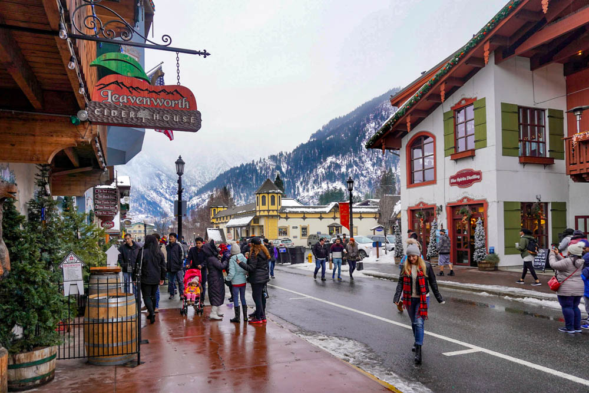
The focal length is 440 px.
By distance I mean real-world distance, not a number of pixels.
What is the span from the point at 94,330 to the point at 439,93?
18.3m

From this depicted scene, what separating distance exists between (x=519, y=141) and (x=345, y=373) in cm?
1591

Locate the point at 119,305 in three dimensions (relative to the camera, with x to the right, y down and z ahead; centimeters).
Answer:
(-245, 153, 616)

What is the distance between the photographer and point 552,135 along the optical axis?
1881 cm

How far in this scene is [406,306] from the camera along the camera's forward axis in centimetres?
677

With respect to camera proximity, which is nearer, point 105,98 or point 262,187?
point 105,98

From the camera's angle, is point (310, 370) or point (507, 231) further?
point (507, 231)

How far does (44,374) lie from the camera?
5156 millimetres

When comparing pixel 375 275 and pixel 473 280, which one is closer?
pixel 473 280

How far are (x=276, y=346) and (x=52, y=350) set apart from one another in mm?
3232

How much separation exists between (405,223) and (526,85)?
8699 millimetres

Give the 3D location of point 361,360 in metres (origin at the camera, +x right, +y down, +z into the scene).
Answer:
(1.00, 2.45, 6.57)

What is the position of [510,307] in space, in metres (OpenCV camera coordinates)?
(5.25, 2.70, 10.62)

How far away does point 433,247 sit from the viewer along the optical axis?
19.6 metres

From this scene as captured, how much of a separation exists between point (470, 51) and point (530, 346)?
13906 millimetres

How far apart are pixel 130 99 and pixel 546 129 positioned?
18427 mm

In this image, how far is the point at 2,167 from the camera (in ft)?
20.4

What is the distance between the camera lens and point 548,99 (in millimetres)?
18906

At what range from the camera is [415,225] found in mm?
22719

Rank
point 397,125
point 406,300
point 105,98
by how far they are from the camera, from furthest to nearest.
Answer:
point 397,125, point 406,300, point 105,98

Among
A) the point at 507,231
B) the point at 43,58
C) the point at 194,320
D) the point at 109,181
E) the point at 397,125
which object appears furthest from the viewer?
the point at 397,125

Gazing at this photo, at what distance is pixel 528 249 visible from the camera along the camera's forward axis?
13.7 metres

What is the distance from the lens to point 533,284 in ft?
44.9
